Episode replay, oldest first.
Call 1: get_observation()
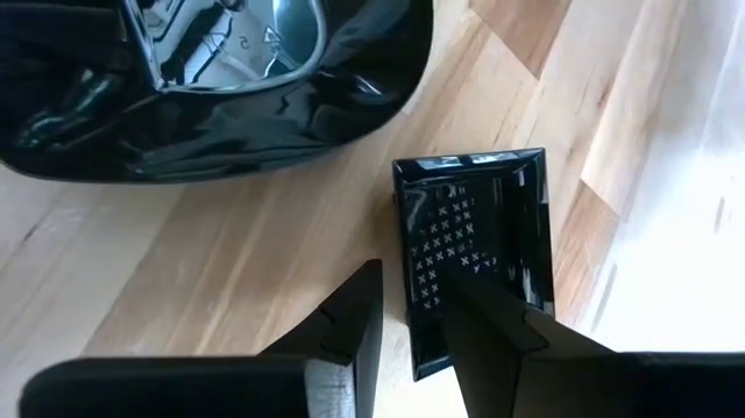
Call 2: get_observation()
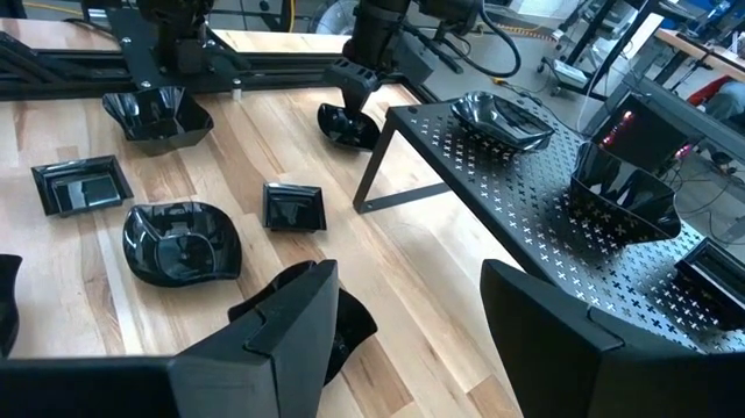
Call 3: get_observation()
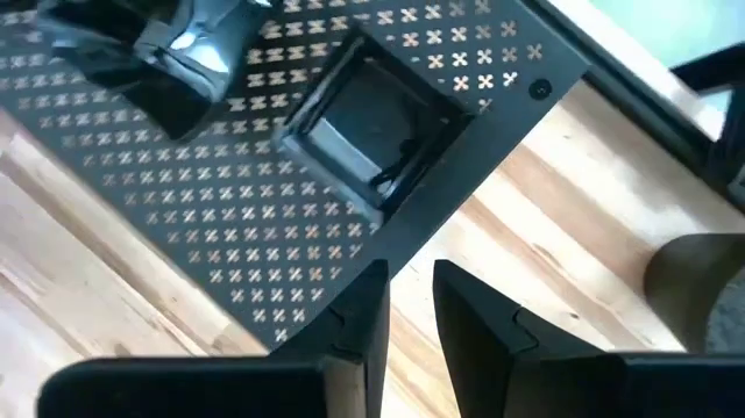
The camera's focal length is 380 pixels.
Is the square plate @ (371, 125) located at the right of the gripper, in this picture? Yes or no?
no

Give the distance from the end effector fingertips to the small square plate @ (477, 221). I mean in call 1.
3.1 cm

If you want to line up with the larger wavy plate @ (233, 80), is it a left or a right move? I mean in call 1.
left

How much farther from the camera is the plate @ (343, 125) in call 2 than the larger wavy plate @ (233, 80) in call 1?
41.4 cm

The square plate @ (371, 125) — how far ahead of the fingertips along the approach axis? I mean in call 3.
7.7 cm

